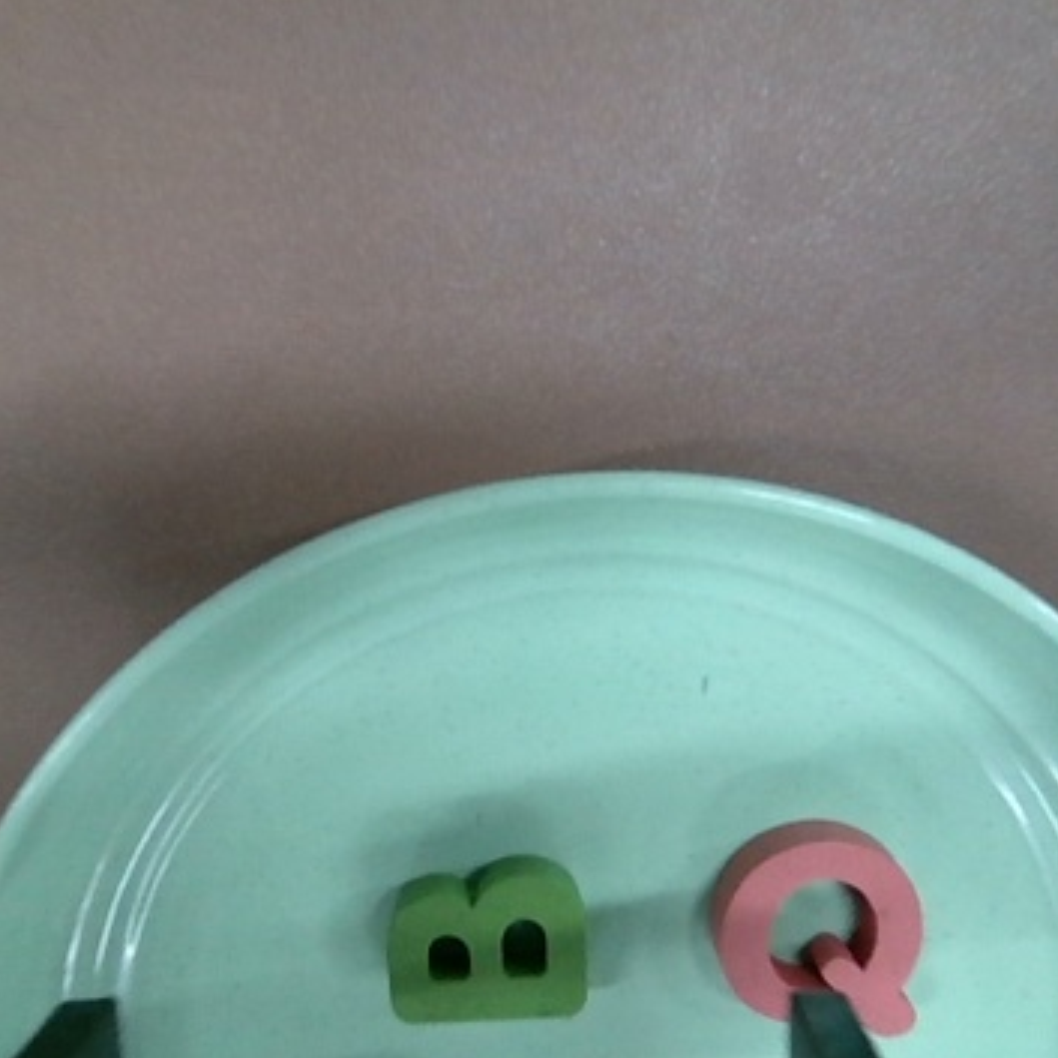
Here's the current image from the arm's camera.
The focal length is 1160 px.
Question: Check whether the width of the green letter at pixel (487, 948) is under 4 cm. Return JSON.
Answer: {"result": true}

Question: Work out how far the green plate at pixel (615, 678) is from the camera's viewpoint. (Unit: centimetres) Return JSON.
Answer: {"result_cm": 17.7}

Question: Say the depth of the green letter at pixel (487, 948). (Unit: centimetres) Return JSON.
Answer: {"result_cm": 17.8}

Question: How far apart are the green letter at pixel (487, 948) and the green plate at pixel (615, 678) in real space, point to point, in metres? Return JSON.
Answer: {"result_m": 0.046}

